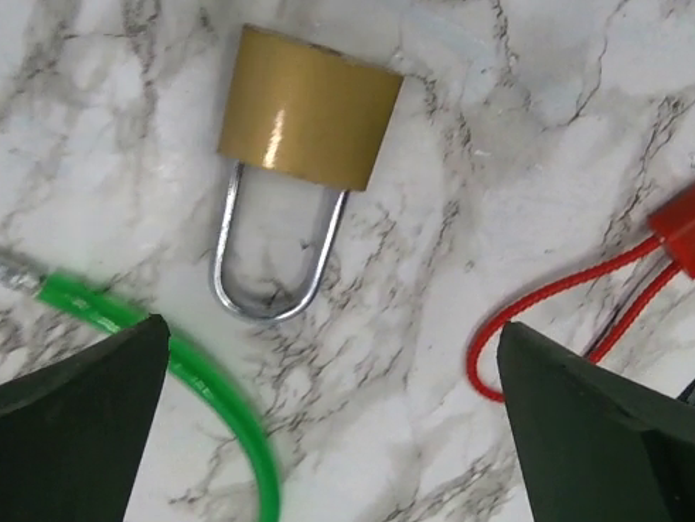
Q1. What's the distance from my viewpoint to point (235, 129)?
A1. around 19.2 centimeters

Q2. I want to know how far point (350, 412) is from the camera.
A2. around 27.8 centimeters

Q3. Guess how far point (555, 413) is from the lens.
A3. around 10.8 centimeters

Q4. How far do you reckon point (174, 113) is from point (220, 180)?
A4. around 2.9 centimeters

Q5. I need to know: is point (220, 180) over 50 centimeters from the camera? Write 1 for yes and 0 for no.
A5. 0

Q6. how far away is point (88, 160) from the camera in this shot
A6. around 20.9 centimeters

